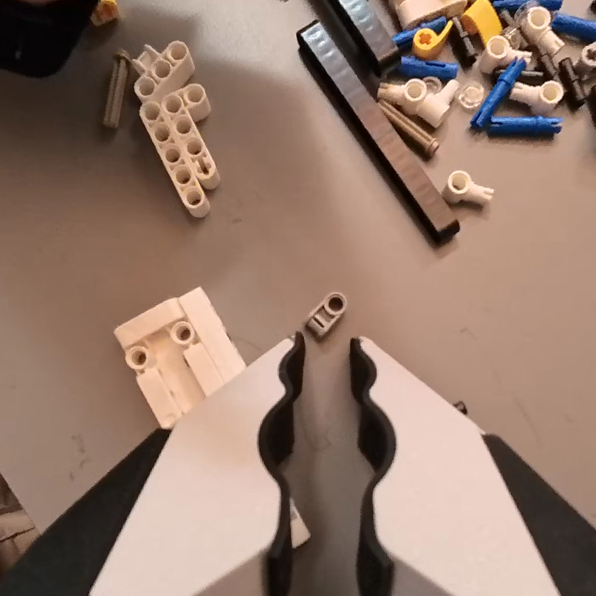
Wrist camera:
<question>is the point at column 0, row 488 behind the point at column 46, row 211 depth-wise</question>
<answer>Yes</answer>
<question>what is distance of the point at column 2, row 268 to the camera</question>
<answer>6.6 inches</answer>
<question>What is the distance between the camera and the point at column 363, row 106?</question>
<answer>6.6 inches</answer>
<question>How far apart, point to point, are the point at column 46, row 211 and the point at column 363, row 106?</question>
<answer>4.4 inches</answer>
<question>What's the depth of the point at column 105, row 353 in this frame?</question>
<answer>6.3 inches</answer>
